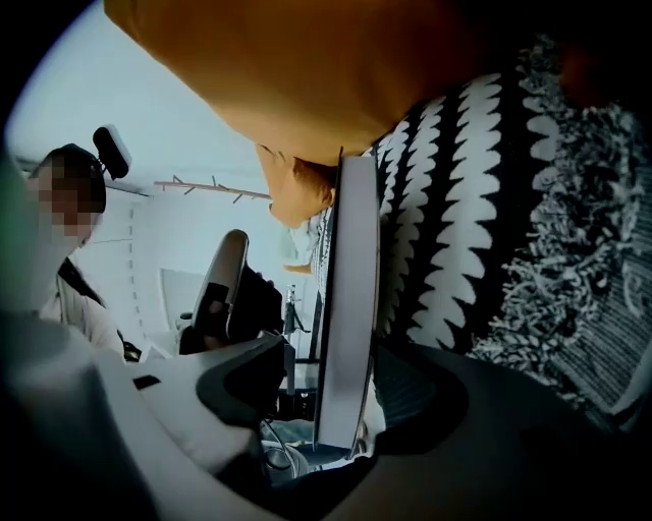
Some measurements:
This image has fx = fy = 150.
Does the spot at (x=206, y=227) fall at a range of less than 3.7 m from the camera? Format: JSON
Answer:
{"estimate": true}
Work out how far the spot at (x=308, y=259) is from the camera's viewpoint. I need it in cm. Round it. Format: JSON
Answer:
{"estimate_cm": 88}
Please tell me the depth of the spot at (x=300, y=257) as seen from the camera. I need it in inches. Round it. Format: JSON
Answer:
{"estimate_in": 34}
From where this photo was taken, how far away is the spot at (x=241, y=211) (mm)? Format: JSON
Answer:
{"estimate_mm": 1773}
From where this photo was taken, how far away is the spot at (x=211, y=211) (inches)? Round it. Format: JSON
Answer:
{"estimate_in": 67}
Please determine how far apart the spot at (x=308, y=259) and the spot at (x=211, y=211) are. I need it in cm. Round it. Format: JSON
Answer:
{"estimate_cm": 174}
